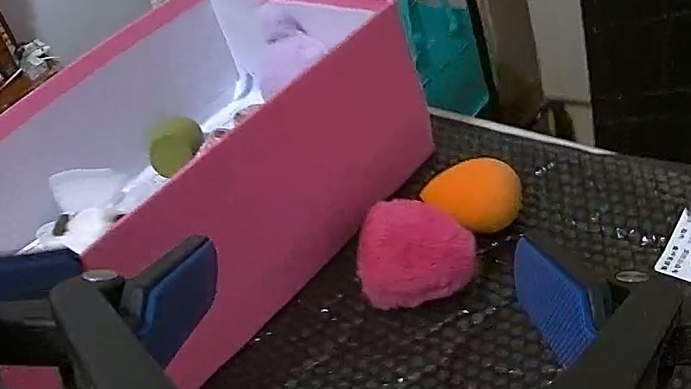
<question>Is the shaggy magenta pom-pom near x=417, y=253 a place that the green ball near x=175, y=143 reaches by moving closer to the camera or farther from the camera? Answer in JSON.</question>
<answer>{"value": "closer"}</answer>
<question>If the robot picked up the green ball near x=175, y=143, which horizontal direction would it need to carry it to reach the smooth orange egg-shaped sponge near x=473, y=192? Answer in JSON.</question>
<answer>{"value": "right"}</answer>
<question>Say whether the open pink cardboard box near x=287, y=160 appears up or down from the shaggy magenta pom-pom near x=417, y=253 in the image. Answer in JSON.</question>
<answer>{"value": "up"}</answer>
<question>Which way along the image's horizontal axis does the shaggy magenta pom-pom near x=417, y=253 need to go to meet the open pink cardboard box near x=287, y=160? Reply with left or right. Answer in JSON.</question>
<answer>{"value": "left"}</answer>
<question>Is the smooth orange egg-shaped sponge near x=473, y=192 wider than what fits between fingers that open to 10cm? Answer in JSON.</question>
<answer>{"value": false}</answer>
<question>To put the shaggy magenta pom-pom near x=417, y=253 at the green ball near x=175, y=143, which way in the frame must it move? Answer with up or down. Answer in JSON.</question>
<answer>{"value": "up"}</answer>
<question>To place the shaggy magenta pom-pom near x=417, y=253 at the smooth orange egg-shaped sponge near x=473, y=192, would a person move it down or up in the picture? Answer in JSON.</question>
<answer>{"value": "up"}</answer>
